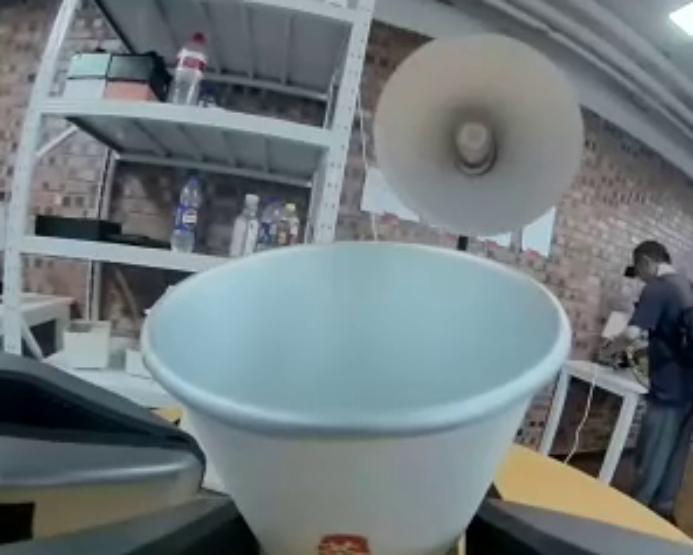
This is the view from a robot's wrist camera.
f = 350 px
What depth would a depth sensor at the camera report for point <258, 125>? Report lengths in cm. Round it. Answer in JSON.

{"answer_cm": 96}

What depth would a depth sensor at the camera report for the paper cup @ <345, 378>? Report lengths in cm. Round it. Answer in JSON.

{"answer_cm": 9}

What depth would a depth sensor at the camera report for point <50, 270>? Report lengths in cm. Round it. Answer in JSON.

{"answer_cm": 139}

